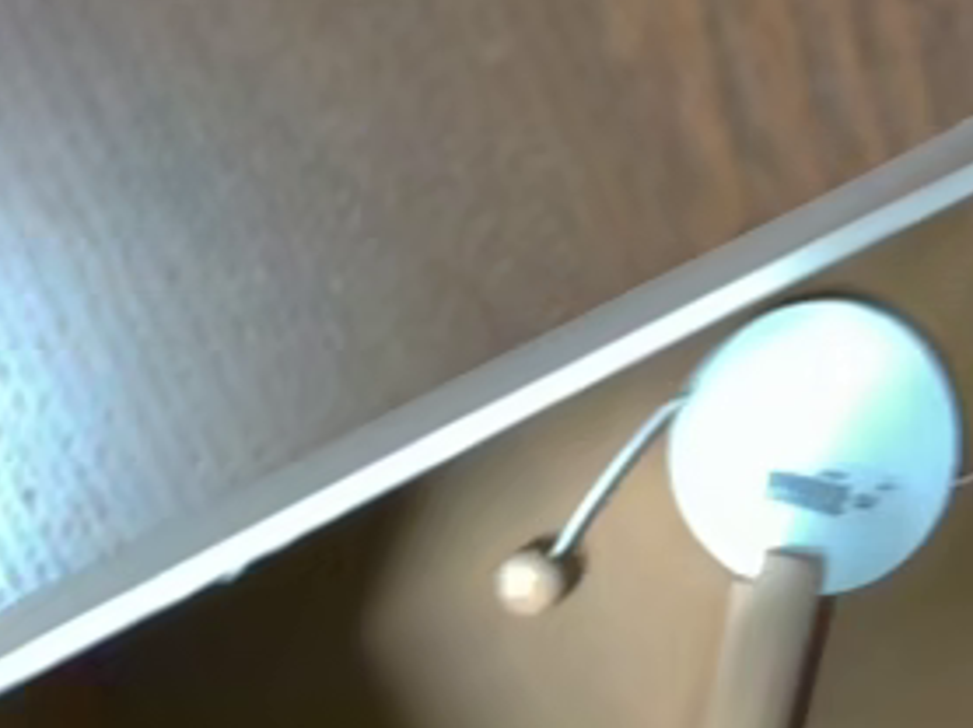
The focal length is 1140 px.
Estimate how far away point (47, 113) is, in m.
0.18
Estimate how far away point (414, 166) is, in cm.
19.2
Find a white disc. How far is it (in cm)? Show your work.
Pixel: (813, 432)
Opposite edges: (713, 552), (923, 341)
Span in the image = sqrt((923 - 713)^2 + (552 - 341)^2) = 298 px
Real span ≈ 5.2 cm
Depth = focal length * real span / span in the image = 1140 * 5.2 / 298 = 19.9 cm
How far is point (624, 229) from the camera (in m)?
0.20
